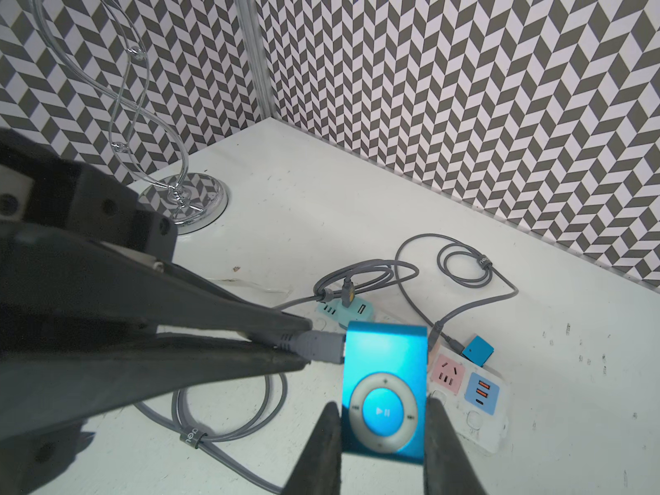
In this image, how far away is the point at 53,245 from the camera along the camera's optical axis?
7.1 cm

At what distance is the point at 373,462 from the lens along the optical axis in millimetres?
285

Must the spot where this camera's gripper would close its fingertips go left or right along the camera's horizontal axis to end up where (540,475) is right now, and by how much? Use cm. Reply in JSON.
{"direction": "right", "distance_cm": 21.7}

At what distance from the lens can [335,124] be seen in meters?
0.676

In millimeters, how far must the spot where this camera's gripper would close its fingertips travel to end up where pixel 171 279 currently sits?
79

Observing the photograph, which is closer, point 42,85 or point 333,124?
point 42,85

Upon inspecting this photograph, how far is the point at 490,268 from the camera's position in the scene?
1.464 feet

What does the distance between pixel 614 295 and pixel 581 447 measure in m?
0.283

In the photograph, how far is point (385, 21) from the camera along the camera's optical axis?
47.1 centimetres

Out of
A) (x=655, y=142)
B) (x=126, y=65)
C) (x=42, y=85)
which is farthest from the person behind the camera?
(x=126, y=65)

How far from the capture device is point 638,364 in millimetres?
350

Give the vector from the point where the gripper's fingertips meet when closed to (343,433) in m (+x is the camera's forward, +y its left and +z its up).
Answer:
(0.004, 0.011, -0.007)

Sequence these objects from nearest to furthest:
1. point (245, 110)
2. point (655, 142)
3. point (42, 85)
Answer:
point (655, 142) < point (42, 85) < point (245, 110)

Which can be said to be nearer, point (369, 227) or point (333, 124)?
point (369, 227)

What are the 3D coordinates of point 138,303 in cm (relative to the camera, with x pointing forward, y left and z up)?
(8.6, 5.4, -1.5)

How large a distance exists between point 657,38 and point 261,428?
61.2 cm

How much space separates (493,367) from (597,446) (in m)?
0.134

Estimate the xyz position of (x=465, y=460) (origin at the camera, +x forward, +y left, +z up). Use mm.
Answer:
(66, -35, -51)

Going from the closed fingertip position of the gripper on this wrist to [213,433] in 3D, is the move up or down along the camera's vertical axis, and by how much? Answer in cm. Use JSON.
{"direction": "down", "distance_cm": 13.8}

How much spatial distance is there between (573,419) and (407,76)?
54.6cm

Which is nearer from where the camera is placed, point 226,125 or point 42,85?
point 42,85

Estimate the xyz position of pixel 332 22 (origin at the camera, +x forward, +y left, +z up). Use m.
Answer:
(0.541, -0.009, 0.397)

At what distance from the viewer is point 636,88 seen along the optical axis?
0.309m

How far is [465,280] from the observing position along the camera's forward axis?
0.438 meters

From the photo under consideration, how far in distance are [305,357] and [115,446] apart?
0.334 meters

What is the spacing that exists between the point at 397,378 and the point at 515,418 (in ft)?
1.096

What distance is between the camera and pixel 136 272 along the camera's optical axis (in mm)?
86
